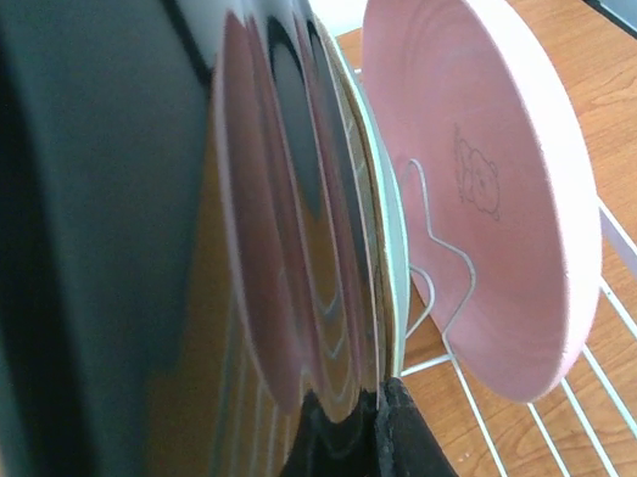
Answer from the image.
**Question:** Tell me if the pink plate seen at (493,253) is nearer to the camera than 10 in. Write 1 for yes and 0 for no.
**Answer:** 1

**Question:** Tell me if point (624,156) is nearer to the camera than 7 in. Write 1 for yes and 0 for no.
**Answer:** 0

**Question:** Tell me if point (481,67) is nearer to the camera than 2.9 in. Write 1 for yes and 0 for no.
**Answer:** 0

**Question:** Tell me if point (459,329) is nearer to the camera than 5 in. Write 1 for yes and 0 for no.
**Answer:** 0

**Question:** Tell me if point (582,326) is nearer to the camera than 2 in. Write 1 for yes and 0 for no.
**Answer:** 0

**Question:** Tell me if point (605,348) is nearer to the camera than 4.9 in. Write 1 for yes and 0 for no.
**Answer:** 0

